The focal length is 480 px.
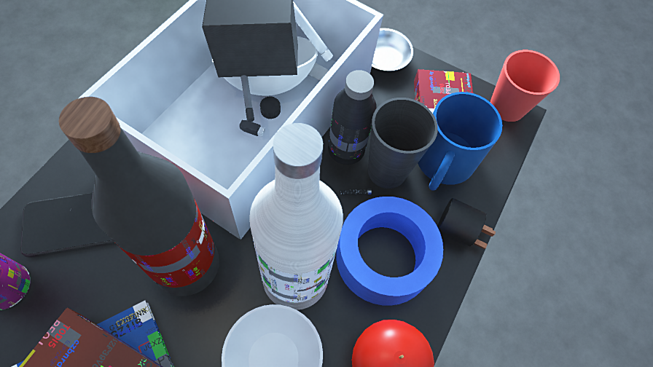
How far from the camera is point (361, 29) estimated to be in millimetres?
616

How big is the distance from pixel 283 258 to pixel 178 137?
32.1 centimetres

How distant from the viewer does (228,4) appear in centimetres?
51.7

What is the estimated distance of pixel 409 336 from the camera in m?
0.465

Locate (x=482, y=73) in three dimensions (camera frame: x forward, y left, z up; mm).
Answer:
(1709, -556, 394)

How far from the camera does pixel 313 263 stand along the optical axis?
386 millimetres

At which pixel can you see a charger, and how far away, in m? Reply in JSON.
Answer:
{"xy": [464, 223], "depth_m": 0.556}

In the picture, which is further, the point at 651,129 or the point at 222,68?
the point at 651,129

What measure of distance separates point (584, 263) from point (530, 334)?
0.942 feet

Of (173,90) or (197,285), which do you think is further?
(173,90)

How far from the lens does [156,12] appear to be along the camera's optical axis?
1.738m

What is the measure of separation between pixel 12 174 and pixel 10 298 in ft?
3.637

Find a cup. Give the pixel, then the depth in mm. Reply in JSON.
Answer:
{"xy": [400, 133], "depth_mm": 592}

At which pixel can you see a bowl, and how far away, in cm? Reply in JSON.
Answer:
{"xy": [391, 51], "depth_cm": 71.1}

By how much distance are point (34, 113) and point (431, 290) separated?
146.3 cm

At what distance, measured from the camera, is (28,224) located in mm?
555

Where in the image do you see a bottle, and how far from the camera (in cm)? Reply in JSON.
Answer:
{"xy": [352, 119], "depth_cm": 53.4}

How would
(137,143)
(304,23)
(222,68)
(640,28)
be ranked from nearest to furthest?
(137,143) < (222,68) < (304,23) < (640,28)

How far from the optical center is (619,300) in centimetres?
137.1

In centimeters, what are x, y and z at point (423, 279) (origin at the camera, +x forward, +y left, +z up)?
(51.5, -10.4, -10.3)

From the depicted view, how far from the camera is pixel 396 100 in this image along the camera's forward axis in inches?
21.33
